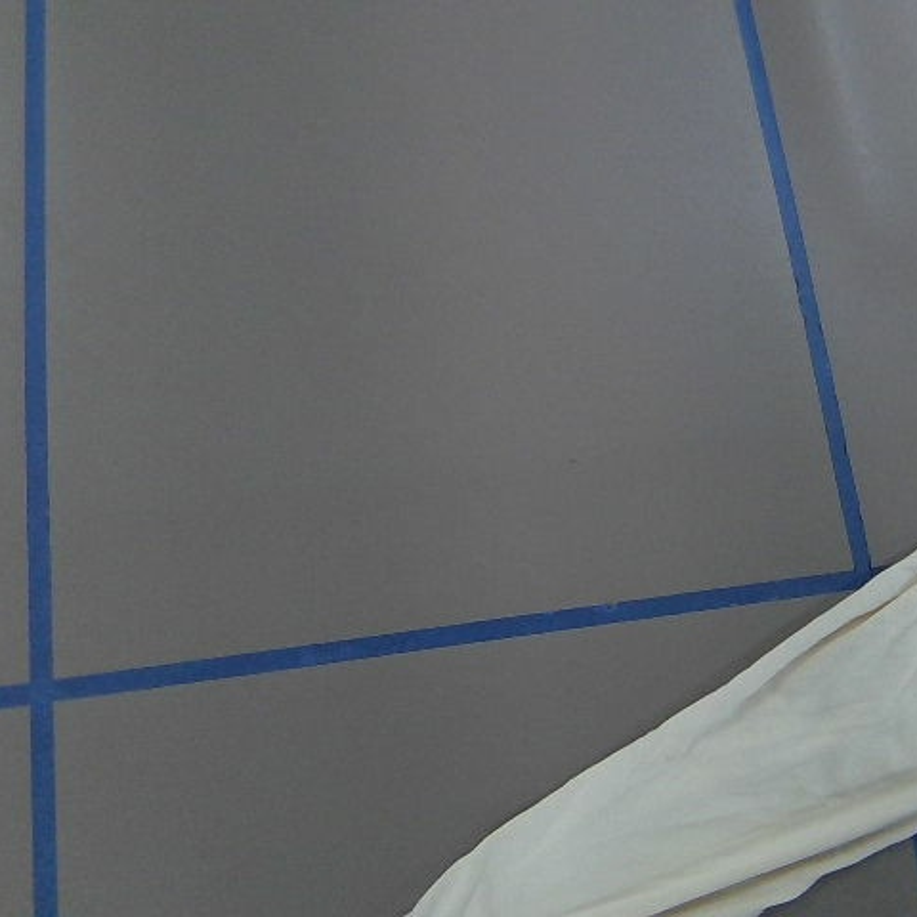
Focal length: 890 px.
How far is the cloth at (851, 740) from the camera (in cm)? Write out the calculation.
True span: about 10.9 cm
Opposite edges: (785, 642), (913, 832)
Span in the image = sqrt((913 - 785)^2 + (832 - 642)^2) = 229 px
Distance = focal length * true span / span in the image = 890 * 10.9 / 229 = 42.4 cm
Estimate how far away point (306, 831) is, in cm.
40.1
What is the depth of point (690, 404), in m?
0.469
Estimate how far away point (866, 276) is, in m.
0.499
